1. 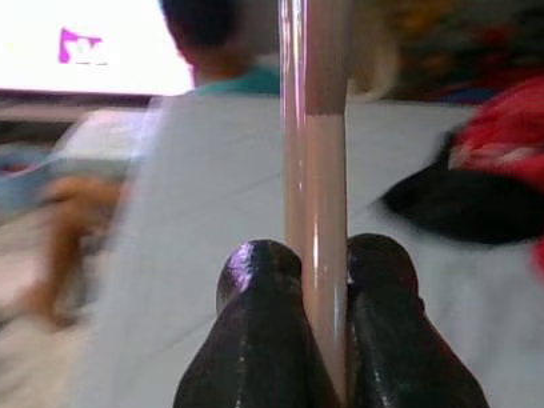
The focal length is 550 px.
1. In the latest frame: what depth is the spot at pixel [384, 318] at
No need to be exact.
70 mm
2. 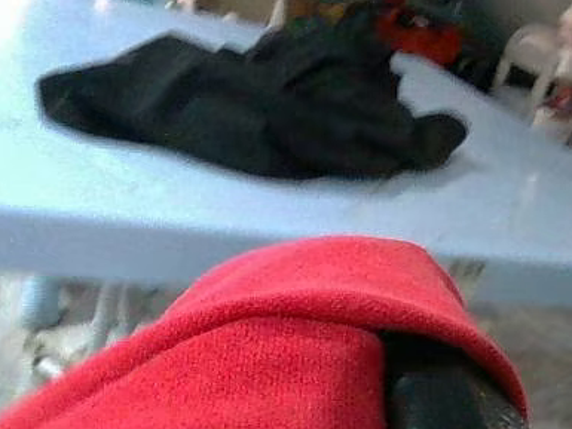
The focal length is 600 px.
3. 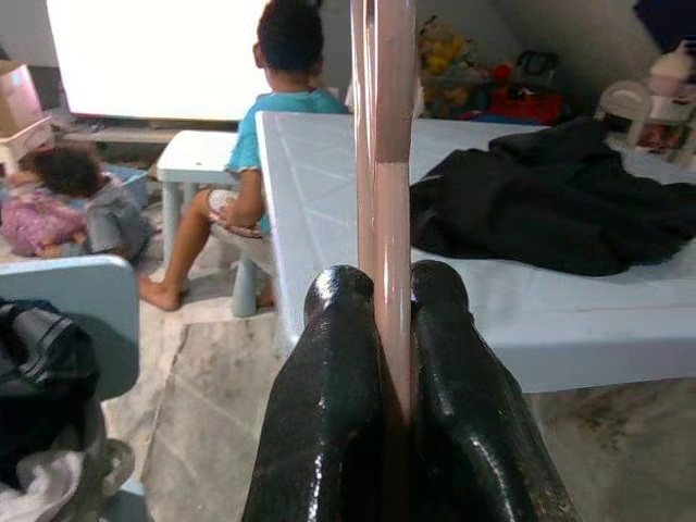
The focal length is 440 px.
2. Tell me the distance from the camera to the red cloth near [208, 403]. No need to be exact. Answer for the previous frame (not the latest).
61 mm
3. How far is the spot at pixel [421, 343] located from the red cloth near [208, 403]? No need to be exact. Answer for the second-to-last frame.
25 mm
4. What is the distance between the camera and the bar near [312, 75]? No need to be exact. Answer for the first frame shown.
83 mm
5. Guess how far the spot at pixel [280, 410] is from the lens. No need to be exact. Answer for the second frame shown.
59 mm
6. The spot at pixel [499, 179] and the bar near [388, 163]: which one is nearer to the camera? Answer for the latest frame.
the bar near [388, 163]
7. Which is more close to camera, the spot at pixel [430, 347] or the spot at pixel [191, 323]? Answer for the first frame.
the spot at pixel [430, 347]
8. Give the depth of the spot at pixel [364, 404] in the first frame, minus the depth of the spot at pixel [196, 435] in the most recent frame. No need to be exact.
-967 mm
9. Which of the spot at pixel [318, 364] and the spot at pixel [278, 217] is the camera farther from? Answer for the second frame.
the spot at pixel [278, 217]
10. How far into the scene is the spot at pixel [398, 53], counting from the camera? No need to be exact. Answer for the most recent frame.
79 mm
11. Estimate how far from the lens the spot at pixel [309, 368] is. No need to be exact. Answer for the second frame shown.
62 mm
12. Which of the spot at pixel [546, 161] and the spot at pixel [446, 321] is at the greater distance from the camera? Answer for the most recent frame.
the spot at pixel [546, 161]
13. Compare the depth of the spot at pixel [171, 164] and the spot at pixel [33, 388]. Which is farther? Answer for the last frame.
the spot at pixel [171, 164]
